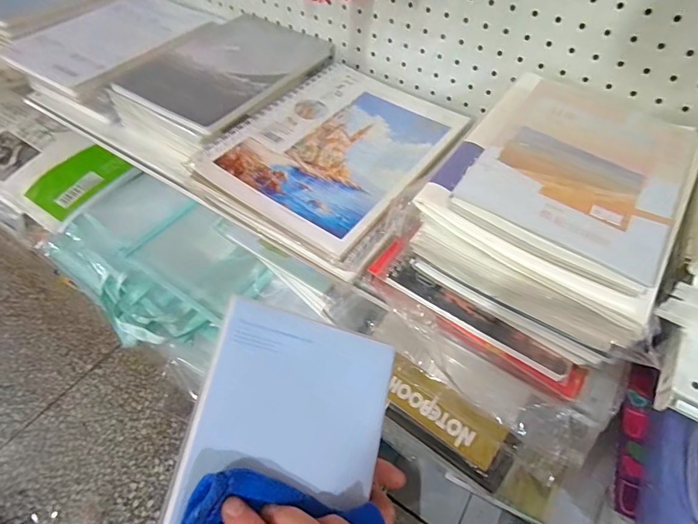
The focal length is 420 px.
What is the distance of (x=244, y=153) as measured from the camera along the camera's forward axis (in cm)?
48.8

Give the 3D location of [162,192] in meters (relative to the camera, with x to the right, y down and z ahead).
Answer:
(-0.330, -0.123, 0.743)

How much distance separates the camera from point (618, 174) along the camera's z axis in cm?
33.1

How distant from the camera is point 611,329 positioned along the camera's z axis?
32.7 centimetres

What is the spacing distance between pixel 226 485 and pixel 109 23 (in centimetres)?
68.3

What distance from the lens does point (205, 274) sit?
66.9 cm

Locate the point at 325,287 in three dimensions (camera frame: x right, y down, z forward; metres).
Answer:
(-0.033, 0.036, 0.597)

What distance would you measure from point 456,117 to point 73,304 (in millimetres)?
1259

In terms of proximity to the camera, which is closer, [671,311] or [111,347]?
[671,311]

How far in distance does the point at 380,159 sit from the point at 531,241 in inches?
9.30

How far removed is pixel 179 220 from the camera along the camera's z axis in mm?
703

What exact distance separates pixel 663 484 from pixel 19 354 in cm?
145.4

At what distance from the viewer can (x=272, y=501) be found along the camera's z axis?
0.859 feet

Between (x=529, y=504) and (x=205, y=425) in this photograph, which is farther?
(x=529, y=504)

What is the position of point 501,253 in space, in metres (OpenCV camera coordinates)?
(0.120, -0.006, 0.330)

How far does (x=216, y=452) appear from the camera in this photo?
26.5 cm

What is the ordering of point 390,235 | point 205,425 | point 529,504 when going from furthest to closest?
point 529,504 → point 390,235 → point 205,425

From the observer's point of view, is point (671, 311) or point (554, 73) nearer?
point (671, 311)

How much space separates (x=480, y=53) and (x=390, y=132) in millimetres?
141

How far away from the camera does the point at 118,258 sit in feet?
2.16

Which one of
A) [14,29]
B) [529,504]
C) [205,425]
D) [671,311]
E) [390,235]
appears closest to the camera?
[205,425]

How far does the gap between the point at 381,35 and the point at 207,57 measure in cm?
24.1

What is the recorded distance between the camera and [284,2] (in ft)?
2.03
